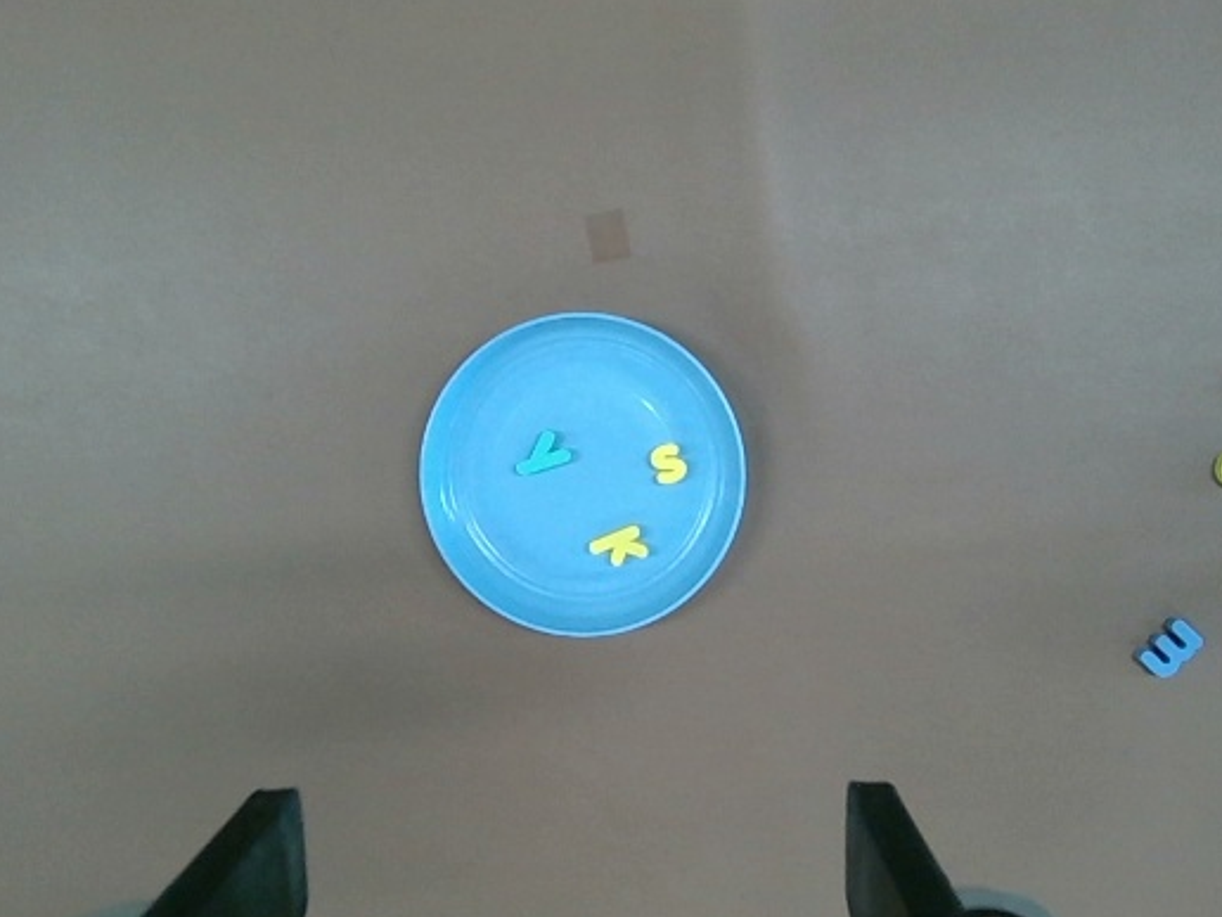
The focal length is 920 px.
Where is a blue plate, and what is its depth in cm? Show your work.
Position in the image: (548, 553)
Edges: (417, 475), (747, 475)
Apparent size = 747 - 417 = 330 px
True size ≈ 20.0 cm
Depth = focal length * true size / apparent size = 920 * 20.0 / 330 = 55.8 cm
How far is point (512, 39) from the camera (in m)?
0.56
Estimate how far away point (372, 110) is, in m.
0.56
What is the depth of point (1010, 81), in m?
0.55
